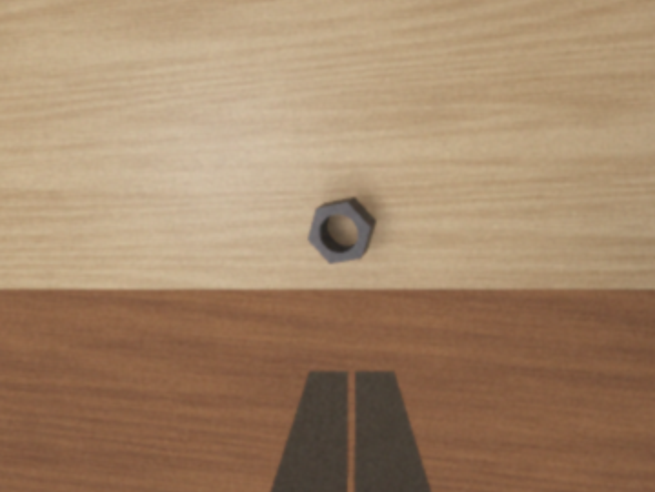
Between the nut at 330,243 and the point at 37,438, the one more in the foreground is the nut at 330,243.
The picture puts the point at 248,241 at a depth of 200 millimeters.
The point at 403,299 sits 191 millimeters from the camera.
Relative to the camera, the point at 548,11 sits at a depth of 160 millimeters.
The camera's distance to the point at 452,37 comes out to 168 millimeters.
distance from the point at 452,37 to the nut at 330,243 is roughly 64 millimeters
